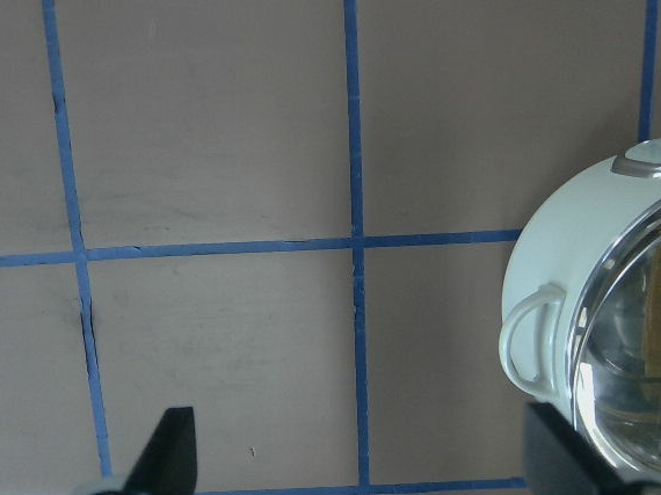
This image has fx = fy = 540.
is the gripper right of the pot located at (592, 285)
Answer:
no
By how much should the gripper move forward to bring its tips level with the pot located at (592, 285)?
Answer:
16.7 centimetres
